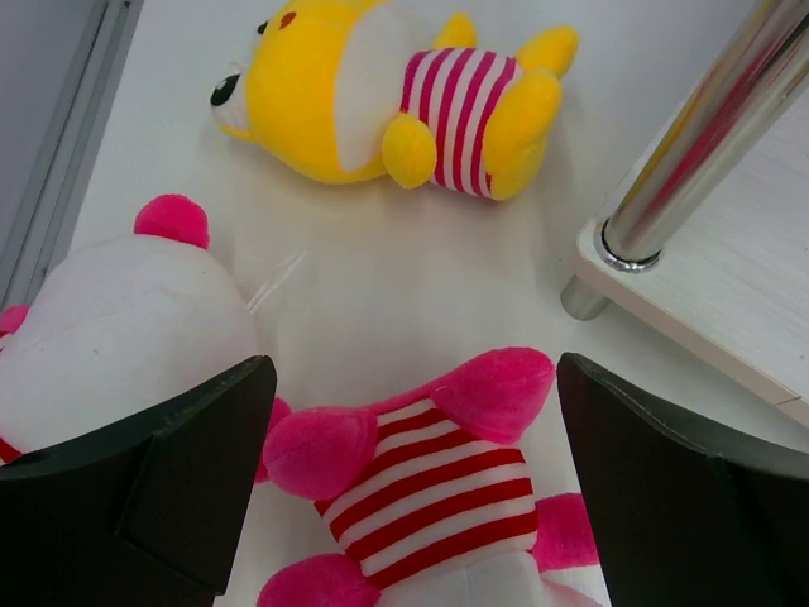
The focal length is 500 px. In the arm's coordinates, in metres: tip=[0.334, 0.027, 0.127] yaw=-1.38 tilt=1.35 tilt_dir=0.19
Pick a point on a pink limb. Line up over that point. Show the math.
Pink limb: at (496, 392)
Spot straight below the gripper: (414, 415)
Error right in the picture ≈ 0.030 m
Error up in the picture ≈ 0.003 m
Picture right, in the arm's axes = (cos(yaw), sin(yaw)) = (cos(-1.38), sin(-1.38)) = (0.190, -0.982)
Picture up, in the arm's axes = (-sin(yaw), cos(yaw)) = (0.982, 0.190)
Move = error right × picture right + error up × picture up = 0.030 × (0.190, -0.982) + 0.003 × (0.982, 0.190) = (0.009, -0.029) m
New position = tip + move = (0.334, 0.027) + (0.009, -0.029) = (0.343, -0.002) m
Length of the move = √(0.009² + (-0.029)²) = 0.030 m
Lined up already (within 0.02 m)? 0.030 ≥ 0.02, so no
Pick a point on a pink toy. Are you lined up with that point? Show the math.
Pink toy: at (417, 481)
Spot straight below the gripper: (414, 415)
Error right in the picture ≈ 0.002 m
Error up in the picture ≈ -0.027 m
Picture right, in the arm's axes = (cos(yaw), sin(yaw)) = (cos(-1.38), sin(-1.38)) = (0.190, -0.982)
Picture up, in the arm's axes = (-sin(yaw), cos(yaw)) = (0.982, 0.190)
Move = error right × picture right + error up × picture up = 0.002 × (0.190, -0.982) + (-0.027) × (0.982, 0.190) = (-0.026, -0.007) m
New position = tip + move = (0.334, 0.027) + (-0.026, -0.007) = (0.308, 0.020) m
Length of the move = √((-0.026)² + (-0.007)²) = 0.027 m
Lined up (within 0.02 m)? 0.027 ≥ 0.02, so no
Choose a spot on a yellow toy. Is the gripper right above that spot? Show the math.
Yellow toy: at (341, 95)
Spot straight below the gripper: (414, 415)
Error right in the picture ≈ -0.036 m
Error up in the picture ≈ 0.152 m
Picture right, in the arm's axes = (cos(yaw), sin(yaw)) = (cos(-1.38), sin(-1.38)) = (0.190, -0.982)
Picture up, in the arm's axes = (-sin(yaw), cos(yaw)) = (0.982, 0.190)
Move = error right × picture right + error up × picture up = -0.036 × (0.190, -0.982) + 0.152 × (0.982, 0.190) = (0.142, 0.064) m
New position = tip + move = (0.334, 0.027) + (0.142, 0.064) = (0.476, 0.091) m
Length of the move = √(0.142² + 0.064²) = 0.156 m
Lined up (within 0.02 m)? 0.156 ≥ 0.02, so no
